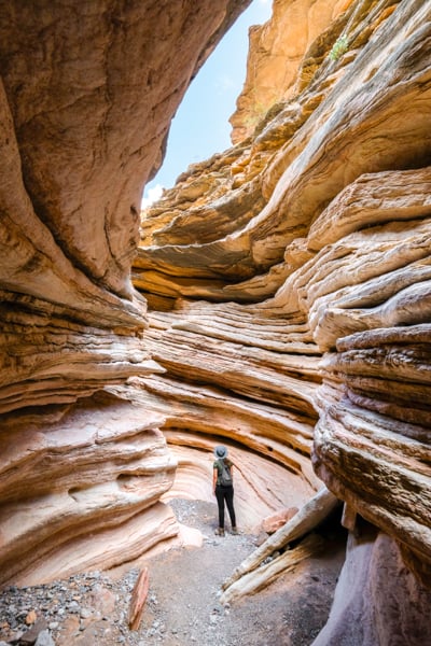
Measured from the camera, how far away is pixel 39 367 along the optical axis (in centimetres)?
345

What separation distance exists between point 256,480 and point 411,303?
249 inches

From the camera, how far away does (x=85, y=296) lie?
362 centimetres

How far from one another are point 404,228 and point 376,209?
0.50m

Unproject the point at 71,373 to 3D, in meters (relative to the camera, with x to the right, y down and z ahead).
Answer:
(-2.22, 0.77, 4.18)

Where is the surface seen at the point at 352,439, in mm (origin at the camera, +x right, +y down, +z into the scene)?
(1189, 1012, 2340)

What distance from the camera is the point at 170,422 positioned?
28.5 ft

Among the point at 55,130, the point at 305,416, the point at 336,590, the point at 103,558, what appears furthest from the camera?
the point at 305,416

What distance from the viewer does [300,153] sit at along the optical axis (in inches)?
246

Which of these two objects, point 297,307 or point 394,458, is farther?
point 297,307

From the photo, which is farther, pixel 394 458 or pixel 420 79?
pixel 420 79

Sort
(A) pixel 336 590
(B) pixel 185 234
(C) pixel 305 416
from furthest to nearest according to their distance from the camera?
1. (B) pixel 185 234
2. (C) pixel 305 416
3. (A) pixel 336 590

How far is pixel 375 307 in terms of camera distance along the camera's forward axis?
3.19m

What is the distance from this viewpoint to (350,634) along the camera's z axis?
8.02ft

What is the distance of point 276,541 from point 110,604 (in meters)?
2.42

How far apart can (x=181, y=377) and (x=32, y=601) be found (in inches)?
247

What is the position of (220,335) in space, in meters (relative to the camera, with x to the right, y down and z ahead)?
(0.16, 0.40, 8.67)

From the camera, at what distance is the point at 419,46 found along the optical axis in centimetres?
336

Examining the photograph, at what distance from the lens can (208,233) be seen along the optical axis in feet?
31.0

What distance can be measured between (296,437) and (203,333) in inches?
165

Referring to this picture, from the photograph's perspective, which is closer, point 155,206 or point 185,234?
point 185,234

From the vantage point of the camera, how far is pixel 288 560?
12.9ft

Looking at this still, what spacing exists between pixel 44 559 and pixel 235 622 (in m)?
2.73
